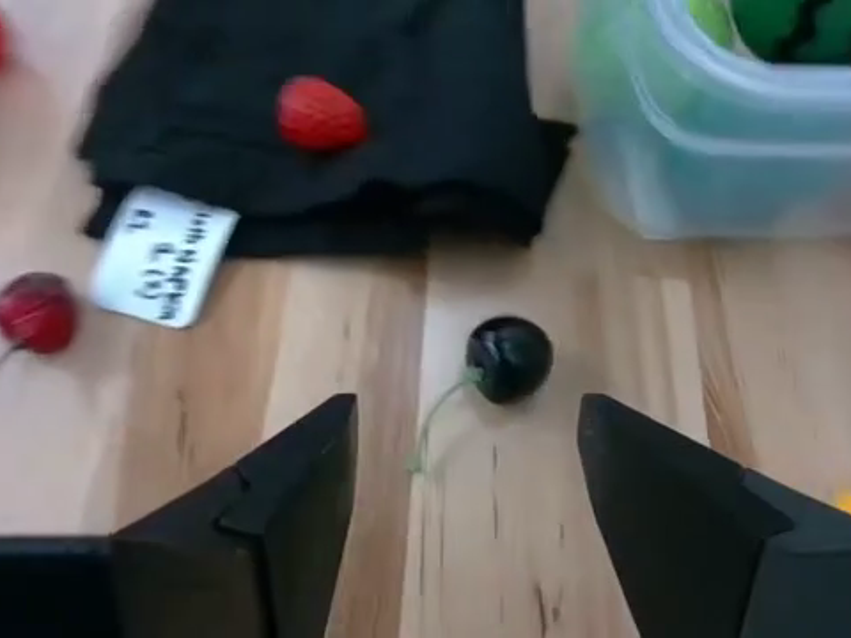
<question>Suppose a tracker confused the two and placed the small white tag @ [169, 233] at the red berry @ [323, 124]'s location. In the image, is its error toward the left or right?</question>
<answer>Right.</answer>
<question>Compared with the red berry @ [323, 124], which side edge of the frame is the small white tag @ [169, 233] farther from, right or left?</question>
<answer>Right.</answer>
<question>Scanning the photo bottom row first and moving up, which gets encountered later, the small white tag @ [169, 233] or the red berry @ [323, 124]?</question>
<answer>The red berry.</answer>
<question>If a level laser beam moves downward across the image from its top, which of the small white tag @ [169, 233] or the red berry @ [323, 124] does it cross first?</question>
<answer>The red berry.</answer>
